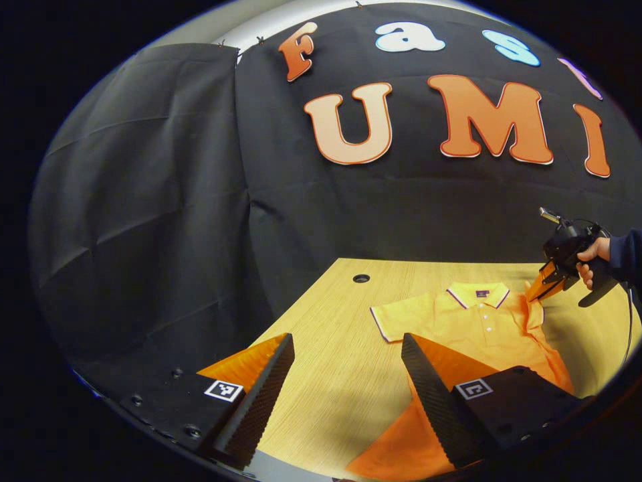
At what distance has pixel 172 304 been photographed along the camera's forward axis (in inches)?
22.75

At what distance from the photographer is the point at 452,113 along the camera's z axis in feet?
1.330

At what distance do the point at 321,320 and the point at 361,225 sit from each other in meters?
0.385

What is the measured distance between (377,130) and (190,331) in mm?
982

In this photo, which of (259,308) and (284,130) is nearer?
(284,130)

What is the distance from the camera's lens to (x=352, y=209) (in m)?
0.694

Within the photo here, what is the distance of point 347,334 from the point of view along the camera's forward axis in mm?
397

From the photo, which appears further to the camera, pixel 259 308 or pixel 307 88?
pixel 259 308

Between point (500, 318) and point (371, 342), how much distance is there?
0.927 ft

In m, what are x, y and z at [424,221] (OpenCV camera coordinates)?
(0.319, -0.069, 0.602)

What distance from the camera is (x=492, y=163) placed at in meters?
0.416

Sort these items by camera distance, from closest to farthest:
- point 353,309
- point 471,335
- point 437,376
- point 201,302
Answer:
point 437,376 < point 471,335 < point 353,309 < point 201,302

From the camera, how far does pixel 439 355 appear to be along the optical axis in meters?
0.096

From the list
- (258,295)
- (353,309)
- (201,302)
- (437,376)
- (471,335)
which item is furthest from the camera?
(258,295)

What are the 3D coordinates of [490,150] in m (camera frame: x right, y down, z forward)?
(0.451, -0.289, 0.397)

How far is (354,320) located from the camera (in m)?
0.433

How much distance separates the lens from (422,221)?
606 millimetres

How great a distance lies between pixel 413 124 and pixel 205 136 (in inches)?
27.74

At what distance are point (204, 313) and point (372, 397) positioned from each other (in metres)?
0.659

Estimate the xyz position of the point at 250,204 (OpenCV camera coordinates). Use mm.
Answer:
(-282, -163, 805)

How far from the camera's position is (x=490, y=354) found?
0.231 metres

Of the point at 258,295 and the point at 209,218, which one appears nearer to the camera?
the point at 209,218

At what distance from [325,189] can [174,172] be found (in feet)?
1.762
